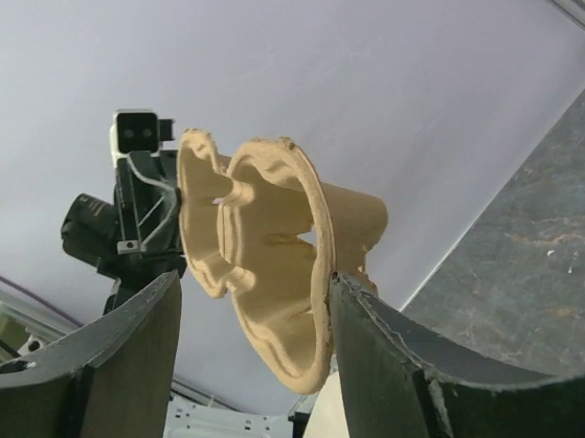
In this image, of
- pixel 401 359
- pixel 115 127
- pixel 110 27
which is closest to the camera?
pixel 401 359

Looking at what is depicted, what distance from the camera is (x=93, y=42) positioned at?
735 mm

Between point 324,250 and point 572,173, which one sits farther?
point 572,173

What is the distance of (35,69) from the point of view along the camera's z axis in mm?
741

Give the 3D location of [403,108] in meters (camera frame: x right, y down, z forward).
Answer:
(0.193, -0.194, 0.815)

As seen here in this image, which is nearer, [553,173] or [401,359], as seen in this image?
[401,359]

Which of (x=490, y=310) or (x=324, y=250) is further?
(x=490, y=310)

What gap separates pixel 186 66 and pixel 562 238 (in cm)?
62.5

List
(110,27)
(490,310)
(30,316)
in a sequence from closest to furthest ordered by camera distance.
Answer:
(490,310), (110,27), (30,316)

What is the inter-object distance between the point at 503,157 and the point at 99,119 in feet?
2.365

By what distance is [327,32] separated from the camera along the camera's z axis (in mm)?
762

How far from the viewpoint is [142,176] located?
38.9cm

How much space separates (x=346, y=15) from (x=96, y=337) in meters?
0.768

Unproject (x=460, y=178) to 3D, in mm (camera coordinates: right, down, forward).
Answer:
(311, -75, 865)

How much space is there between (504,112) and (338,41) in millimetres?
324

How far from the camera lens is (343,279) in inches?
5.30

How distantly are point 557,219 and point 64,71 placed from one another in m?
0.802

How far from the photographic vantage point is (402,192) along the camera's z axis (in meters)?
0.868

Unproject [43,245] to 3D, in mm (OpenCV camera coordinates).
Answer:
(-487, 51, 847)

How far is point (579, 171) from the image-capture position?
0.667m

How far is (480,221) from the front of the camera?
2.644 ft

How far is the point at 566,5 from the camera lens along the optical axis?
76.6 centimetres

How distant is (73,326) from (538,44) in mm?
1021
